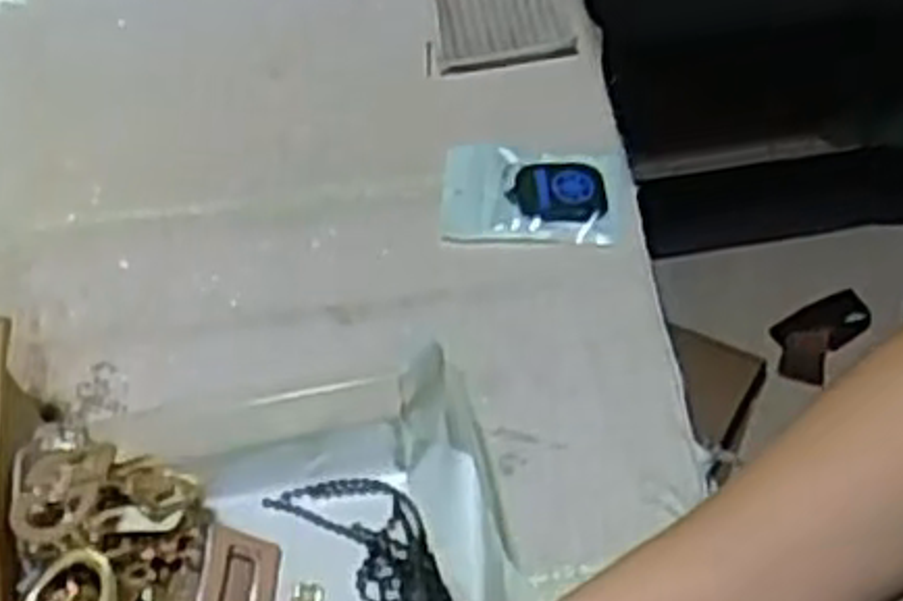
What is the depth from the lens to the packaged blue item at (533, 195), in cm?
73.0
